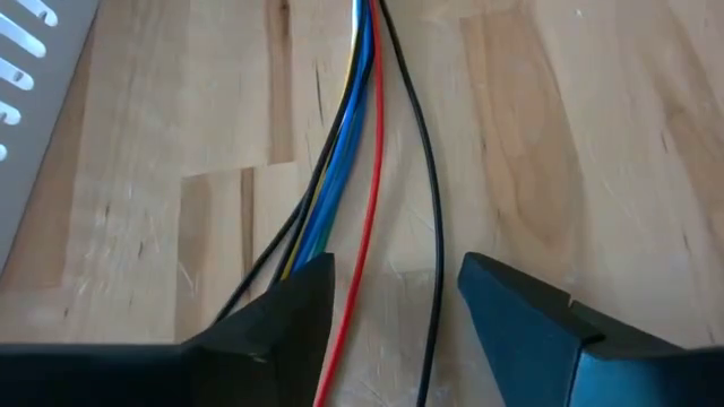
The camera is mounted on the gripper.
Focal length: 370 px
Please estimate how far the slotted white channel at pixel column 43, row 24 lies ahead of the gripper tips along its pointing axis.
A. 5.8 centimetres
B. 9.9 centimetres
A
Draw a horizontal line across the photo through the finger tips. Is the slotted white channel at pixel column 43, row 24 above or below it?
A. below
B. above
B
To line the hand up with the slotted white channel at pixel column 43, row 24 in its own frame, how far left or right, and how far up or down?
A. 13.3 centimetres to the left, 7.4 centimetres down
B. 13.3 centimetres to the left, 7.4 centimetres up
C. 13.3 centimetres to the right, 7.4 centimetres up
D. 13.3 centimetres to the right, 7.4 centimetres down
B
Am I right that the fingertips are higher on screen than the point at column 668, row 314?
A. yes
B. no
A
